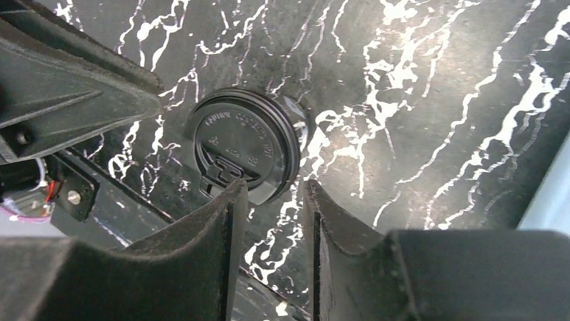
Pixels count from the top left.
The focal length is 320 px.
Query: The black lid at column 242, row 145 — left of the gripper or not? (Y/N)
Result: Y
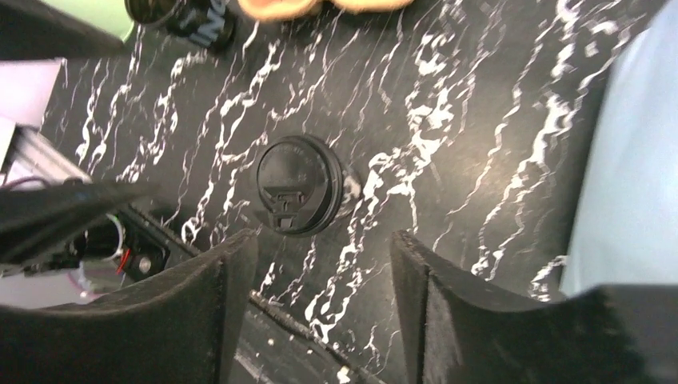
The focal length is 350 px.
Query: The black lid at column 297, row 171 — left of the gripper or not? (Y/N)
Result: Y
